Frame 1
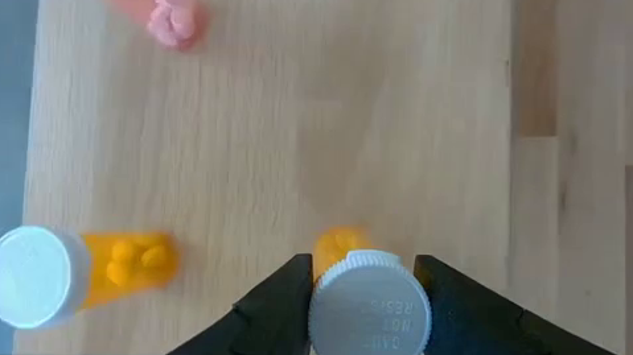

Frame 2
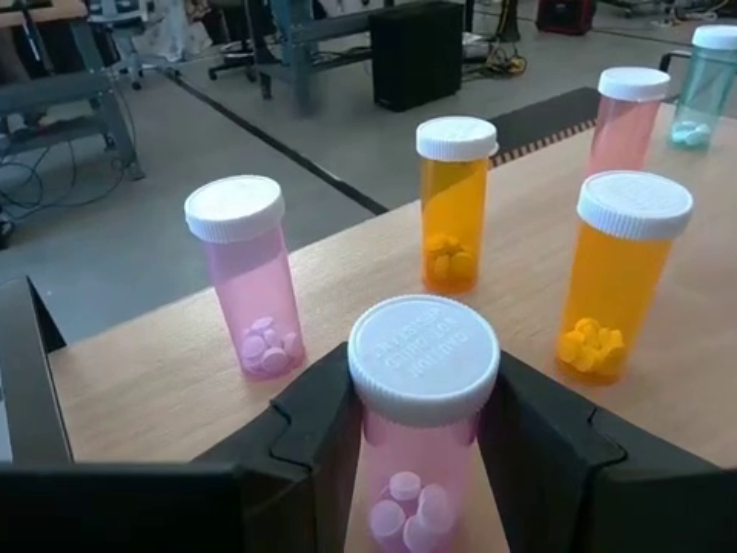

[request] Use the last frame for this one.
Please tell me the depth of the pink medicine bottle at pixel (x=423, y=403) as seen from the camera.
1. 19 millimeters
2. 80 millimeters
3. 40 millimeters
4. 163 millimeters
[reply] 2.
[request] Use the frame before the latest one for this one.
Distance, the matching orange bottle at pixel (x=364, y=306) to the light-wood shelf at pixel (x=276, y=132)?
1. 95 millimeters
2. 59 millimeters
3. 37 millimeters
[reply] 1.
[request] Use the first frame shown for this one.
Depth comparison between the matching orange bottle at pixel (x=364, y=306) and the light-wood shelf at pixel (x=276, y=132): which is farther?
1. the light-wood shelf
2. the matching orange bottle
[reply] 1.
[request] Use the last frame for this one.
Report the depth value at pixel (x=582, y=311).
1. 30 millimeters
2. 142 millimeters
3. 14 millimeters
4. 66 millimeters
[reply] 2.
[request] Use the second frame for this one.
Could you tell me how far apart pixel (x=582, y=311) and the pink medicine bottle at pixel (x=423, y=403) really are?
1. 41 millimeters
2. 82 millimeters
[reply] 2.
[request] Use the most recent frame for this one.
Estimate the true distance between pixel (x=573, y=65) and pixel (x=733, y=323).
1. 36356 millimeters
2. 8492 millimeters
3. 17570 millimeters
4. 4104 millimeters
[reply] 4.
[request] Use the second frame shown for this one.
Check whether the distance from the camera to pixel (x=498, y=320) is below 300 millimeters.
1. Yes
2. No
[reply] 1.
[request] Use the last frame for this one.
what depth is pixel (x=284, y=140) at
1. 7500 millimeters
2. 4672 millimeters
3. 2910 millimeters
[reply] 3.
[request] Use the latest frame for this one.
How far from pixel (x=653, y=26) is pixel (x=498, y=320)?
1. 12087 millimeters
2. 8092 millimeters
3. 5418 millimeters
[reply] 3.
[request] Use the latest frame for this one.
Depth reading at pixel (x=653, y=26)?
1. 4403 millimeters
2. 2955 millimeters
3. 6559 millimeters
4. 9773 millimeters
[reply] 1.
